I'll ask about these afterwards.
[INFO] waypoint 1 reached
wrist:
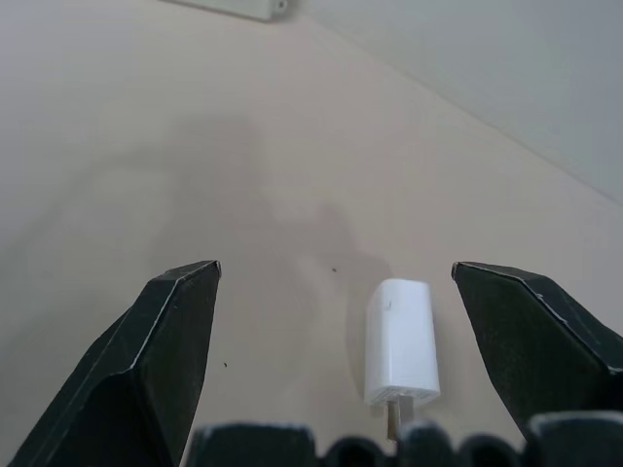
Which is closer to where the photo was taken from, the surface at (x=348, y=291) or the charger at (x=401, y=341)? The charger at (x=401, y=341) is the nearer one.
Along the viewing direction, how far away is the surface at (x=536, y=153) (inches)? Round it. I'd estimate 12 inches.
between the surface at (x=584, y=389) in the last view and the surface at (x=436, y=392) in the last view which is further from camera The surface at (x=436, y=392) in the last view is the more distant one.
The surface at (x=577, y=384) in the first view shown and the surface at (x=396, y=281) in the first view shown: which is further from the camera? The surface at (x=396, y=281) in the first view shown.
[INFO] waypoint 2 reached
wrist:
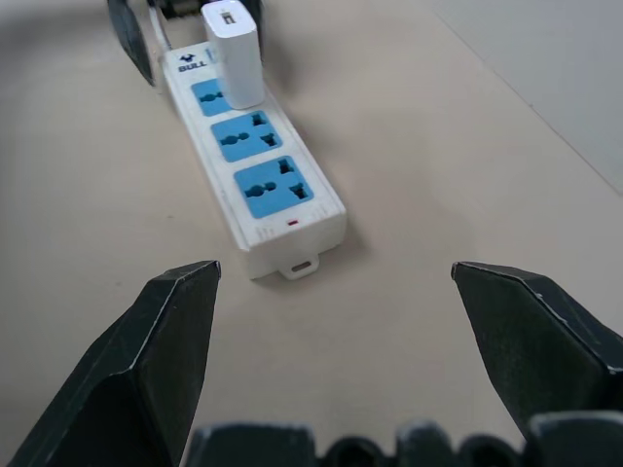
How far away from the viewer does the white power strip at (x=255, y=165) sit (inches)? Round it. 8 inches.
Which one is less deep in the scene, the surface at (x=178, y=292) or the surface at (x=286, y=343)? It looks like the surface at (x=178, y=292) is nearer.
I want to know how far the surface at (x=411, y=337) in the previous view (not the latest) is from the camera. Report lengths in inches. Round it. It's 6 inches away.
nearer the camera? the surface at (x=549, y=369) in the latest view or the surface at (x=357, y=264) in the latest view The surface at (x=549, y=369) in the latest view, by the look of it.
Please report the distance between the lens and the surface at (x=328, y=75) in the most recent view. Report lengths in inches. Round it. Roughly 12 inches from the viewpoint.
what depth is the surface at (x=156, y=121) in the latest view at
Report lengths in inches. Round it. Around 11 inches.
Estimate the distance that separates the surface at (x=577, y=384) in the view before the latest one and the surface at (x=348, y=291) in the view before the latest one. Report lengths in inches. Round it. Approximately 5 inches.
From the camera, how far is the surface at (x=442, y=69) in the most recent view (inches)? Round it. Approximately 13 inches.
